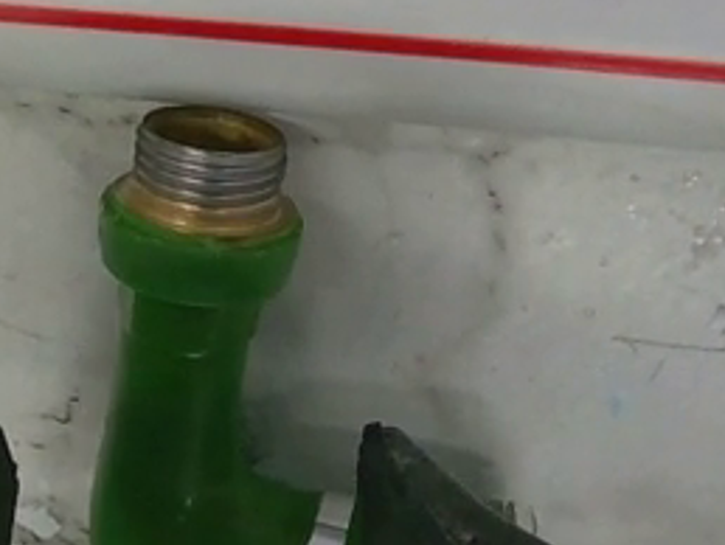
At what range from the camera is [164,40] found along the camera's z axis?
0.13 meters

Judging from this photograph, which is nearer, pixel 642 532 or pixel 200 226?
pixel 200 226

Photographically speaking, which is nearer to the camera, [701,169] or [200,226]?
[200,226]

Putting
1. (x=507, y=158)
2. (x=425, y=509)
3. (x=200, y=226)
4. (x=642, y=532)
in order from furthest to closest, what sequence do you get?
1. (x=642, y=532)
2. (x=507, y=158)
3. (x=200, y=226)
4. (x=425, y=509)

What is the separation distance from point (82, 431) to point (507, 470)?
70mm

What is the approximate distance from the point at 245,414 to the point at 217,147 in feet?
0.17

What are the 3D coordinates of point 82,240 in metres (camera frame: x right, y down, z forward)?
(-0.043, -0.005, 0.164)

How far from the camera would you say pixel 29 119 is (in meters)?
0.16

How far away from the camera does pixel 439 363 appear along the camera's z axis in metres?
0.17

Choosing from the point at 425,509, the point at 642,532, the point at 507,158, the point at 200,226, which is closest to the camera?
the point at 425,509

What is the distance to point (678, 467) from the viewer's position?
0.18 m

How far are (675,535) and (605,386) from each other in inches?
1.23

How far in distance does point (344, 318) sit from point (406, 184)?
0.077ft

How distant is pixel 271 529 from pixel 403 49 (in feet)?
0.23

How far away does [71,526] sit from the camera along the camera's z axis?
186 mm

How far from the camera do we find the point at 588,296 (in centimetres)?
16.9

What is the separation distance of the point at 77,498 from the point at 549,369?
8.1cm

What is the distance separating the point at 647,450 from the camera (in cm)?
18.0

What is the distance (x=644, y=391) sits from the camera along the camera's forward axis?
0.576ft

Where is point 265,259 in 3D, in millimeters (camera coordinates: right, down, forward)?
(-13, -2, 143)

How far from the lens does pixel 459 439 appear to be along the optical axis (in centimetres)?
17.9

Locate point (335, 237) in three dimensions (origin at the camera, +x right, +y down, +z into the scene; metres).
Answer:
(-0.004, -0.005, 0.165)

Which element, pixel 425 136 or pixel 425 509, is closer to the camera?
pixel 425 509
